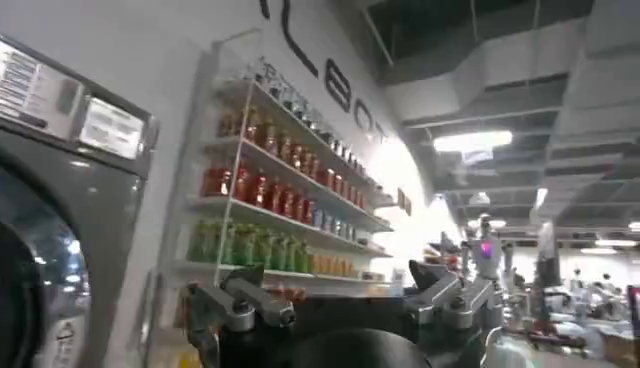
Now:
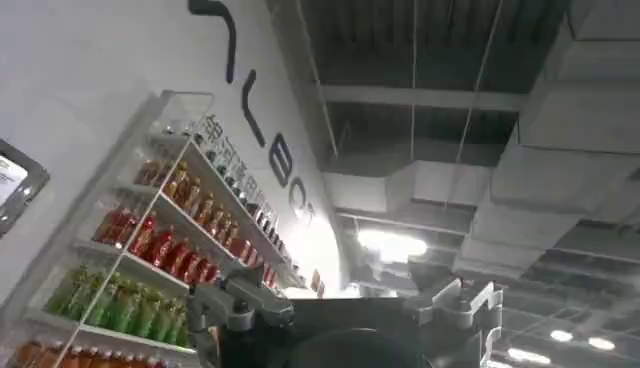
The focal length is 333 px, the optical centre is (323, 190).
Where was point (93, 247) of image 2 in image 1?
[204, 202]
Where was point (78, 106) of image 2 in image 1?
[147, 80]
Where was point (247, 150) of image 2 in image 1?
[303, 84]
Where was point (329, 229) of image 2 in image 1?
[401, 145]
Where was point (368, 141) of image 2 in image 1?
[423, 38]
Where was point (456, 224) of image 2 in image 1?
[545, 101]
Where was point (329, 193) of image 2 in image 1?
[393, 108]
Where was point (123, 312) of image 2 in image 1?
[245, 250]
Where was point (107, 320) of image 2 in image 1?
[236, 258]
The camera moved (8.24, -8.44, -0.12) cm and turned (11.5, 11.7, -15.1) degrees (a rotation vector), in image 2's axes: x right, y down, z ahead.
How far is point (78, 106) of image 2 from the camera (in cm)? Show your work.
Same point in image 1: (147, 80)
Lens distortion: small
Corrected for the turn = (147, 80) rotated by (-11.5, -11.7, 15.1) degrees = (94, 87)
Parallax in y = 87 − 106 = -19 px
Pixels from centre = 87 − 190 = -103 px
Depth = (focal length × move down − pixels from centre × move ahead) / parallax = (333 × (-8.44) − (-103) × (-0.12)) / (-19) = (-2810.52 − 12.36) / (-19) = -2822.88 / (-19) = 148.6 cm
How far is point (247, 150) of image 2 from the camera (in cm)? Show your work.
Same point in image 1: (303, 84)
Lens distortion: small
Corrected for the turn = (303, 84) rotated by (-11.5, -11.7, 15.1) degrees = (256, 141)
Parallax in x = 256 − 247 = 9 px, too small to triangulate
Estimated depth ≈ 297.6 cm
